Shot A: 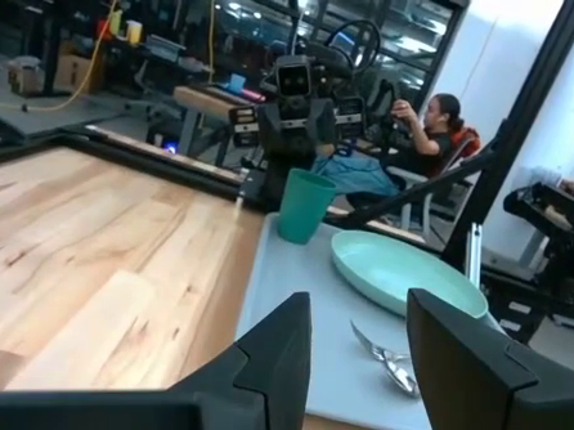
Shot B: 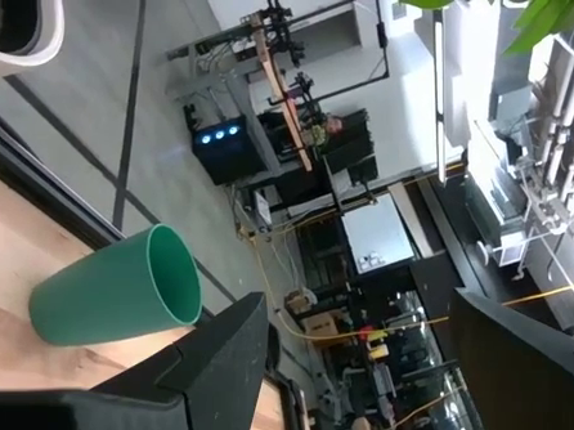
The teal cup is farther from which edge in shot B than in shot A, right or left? Right.
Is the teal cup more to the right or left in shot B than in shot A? Left.
